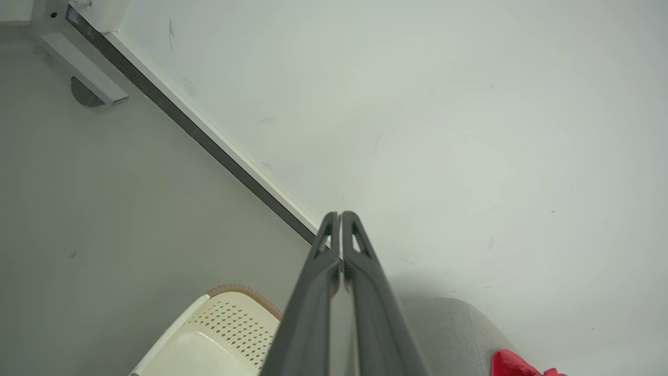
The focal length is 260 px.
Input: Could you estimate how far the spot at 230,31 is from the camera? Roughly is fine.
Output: Approx. 0.52 metres.
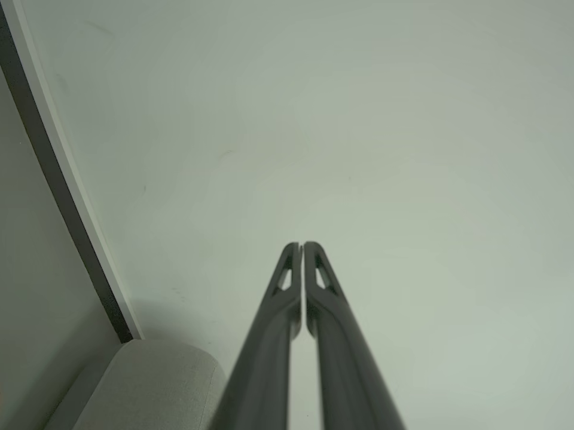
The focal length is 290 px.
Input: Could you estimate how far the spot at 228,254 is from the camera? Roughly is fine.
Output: Approx. 0.68 metres.
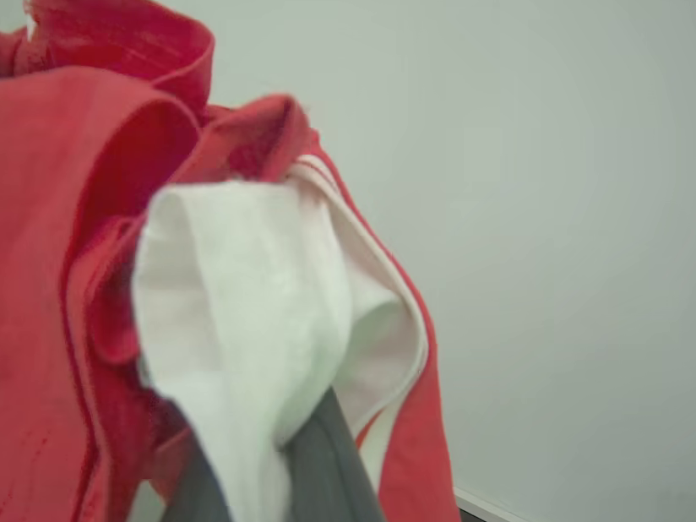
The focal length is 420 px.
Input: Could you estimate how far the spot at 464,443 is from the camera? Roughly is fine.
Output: Approx. 0.63 metres.
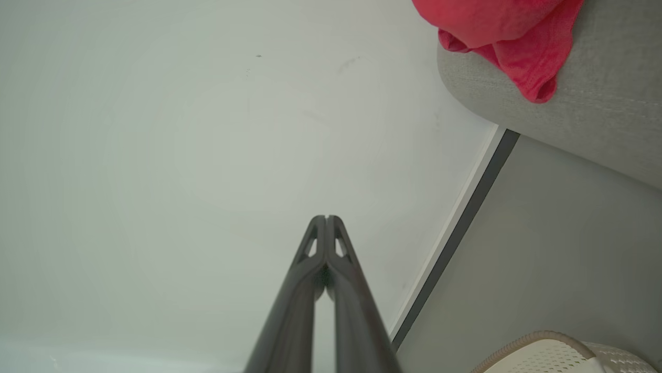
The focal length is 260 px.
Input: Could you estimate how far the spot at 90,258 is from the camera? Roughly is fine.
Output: Approx. 0.64 metres.
